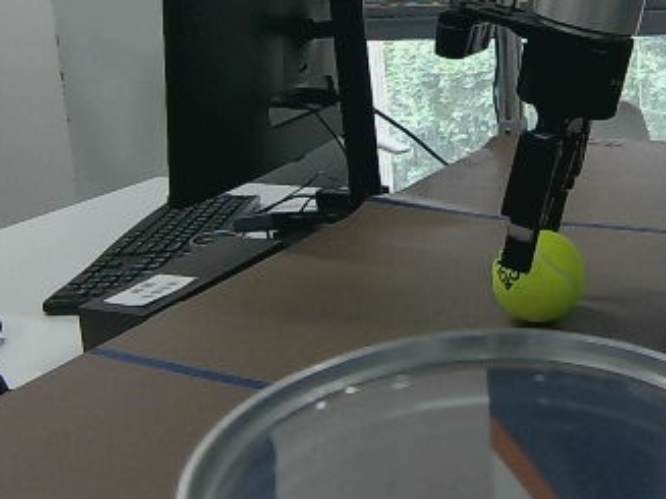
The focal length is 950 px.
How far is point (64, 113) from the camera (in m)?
2.17
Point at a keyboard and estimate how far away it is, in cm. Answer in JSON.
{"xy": [163, 237], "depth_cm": 125.1}
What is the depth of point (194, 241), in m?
1.12
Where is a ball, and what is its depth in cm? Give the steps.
Pixel: (538, 294)
Edge pixels: (502, 305), (581, 255)
Span in the image = sqrt((581 - 502)^2 + (305 - 255)^2) = 93 px
Real span: about 6.8 cm
Distance = focal length * real span / span in the image = 950 * 6.8 / 93 = 69.5 cm
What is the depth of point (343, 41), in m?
1.13
